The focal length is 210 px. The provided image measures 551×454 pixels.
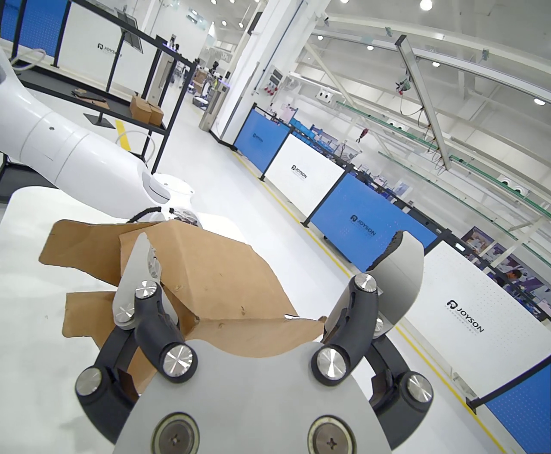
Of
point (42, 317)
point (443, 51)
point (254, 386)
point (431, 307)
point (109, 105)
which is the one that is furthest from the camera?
point (443, 51)

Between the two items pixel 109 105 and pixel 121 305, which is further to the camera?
pixel 109 105

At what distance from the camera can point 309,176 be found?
9.735ft

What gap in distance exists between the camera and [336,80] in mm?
4760

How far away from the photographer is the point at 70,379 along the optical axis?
0.250m

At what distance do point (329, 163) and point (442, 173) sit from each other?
132.41 inches

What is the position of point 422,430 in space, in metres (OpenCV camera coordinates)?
(1.075, 1.395, 1.256)

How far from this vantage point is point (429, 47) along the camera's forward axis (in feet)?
10.178

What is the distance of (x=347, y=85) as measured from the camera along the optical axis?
15.818 feet

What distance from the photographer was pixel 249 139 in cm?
379.3

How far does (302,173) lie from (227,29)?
4.444 meters

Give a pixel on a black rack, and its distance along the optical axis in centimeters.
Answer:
[112, 107], 107.1 centimeters

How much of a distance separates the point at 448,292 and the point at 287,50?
3.984 meters

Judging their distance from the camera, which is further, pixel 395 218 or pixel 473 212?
pixel 473 212

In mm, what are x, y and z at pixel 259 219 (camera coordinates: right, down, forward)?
(-51, -16, 2368)

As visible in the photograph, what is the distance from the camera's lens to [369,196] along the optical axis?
98.88 inches

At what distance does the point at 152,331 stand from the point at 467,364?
296.7cm

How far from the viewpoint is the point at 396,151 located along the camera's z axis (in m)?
4.588
